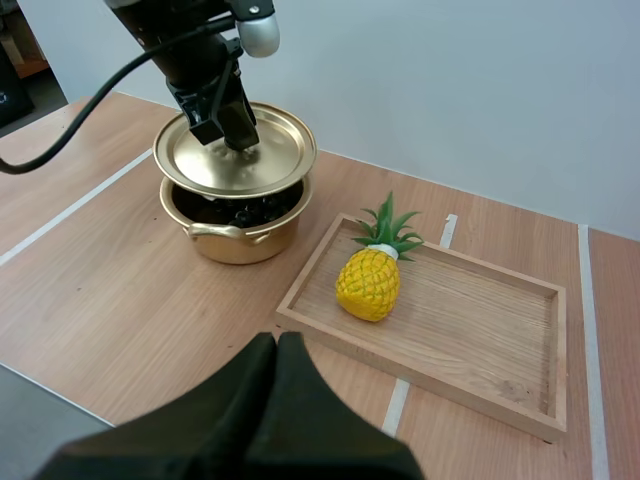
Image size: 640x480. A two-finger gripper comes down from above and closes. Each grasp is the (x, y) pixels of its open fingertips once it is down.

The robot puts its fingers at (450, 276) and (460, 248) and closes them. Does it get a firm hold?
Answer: Yes

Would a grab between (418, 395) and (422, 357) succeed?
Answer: Yes

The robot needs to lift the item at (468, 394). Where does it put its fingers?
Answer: [[400, 384], [410, 354]]

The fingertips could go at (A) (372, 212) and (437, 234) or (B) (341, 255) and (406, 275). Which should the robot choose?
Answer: B

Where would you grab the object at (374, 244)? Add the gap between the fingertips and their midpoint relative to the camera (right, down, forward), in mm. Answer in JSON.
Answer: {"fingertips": [[340, 253], [408, 282]], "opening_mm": 75, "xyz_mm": [50, 24, 397]}

